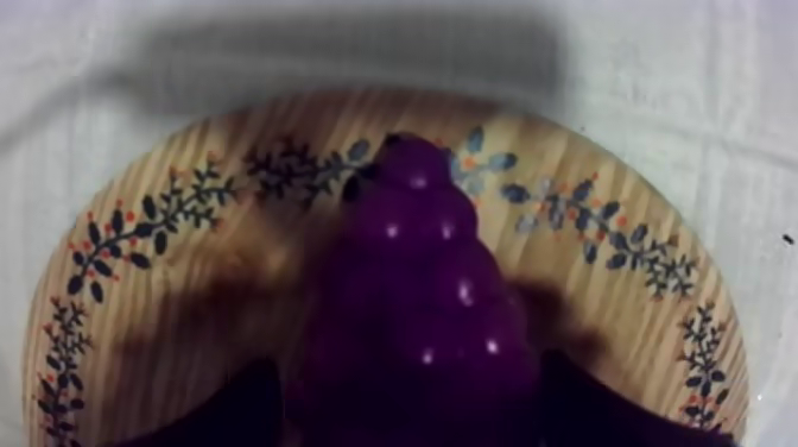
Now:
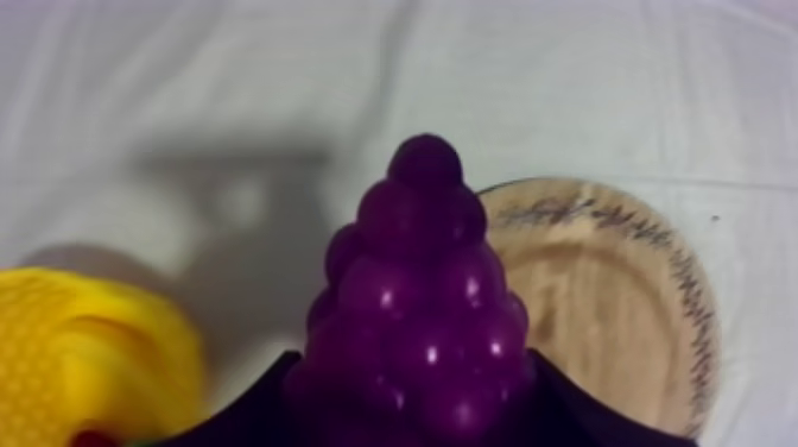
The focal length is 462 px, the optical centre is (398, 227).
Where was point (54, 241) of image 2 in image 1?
out of view
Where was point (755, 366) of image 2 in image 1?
out of view
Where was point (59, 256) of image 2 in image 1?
out of view
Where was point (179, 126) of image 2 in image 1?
out of view
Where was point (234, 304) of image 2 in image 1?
out of view
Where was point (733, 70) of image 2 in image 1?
out of view
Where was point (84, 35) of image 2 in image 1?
out of view
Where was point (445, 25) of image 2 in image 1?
out of view
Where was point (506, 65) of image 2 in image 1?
out of view
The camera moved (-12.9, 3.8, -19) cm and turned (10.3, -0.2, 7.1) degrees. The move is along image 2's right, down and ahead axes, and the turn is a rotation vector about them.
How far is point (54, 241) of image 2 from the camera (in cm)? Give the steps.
Match in image 1: out of view, so can't triangulate
Estimated depth ≈ 33.3 cm
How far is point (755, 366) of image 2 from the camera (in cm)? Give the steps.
Match in image 1: out of view, so can't triangulate
Estimated depth ≈ 32.6 cm
